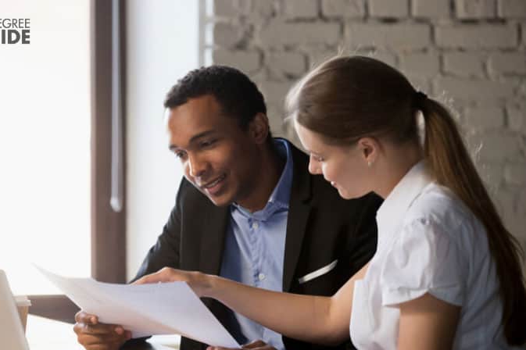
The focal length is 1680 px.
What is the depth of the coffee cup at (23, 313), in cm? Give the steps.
Edge pixels: (15, 296), (24, 331)
Real size ≈ 8.0 cm
Size in the image = √((24 − 15)² + (331 − 296)²) = 36 px
Distance = focal length × real size ÷ size in the image = 1680 × 8.0 ÷ 36 = 373.3 cm
